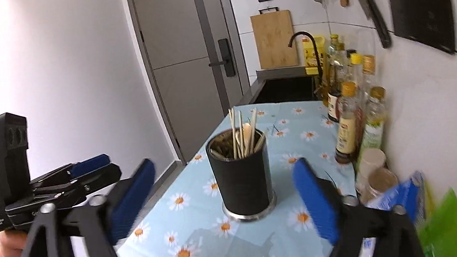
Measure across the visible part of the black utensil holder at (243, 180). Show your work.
Real size ≈ 9.8 cm
Opposite edges: (216, 182), (269, 167)
Apparent size = √((269 - 216)² + (182 - 167)²) = 55 px
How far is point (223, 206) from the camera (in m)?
0.396
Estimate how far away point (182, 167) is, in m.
2.028
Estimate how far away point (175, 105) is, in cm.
176.1
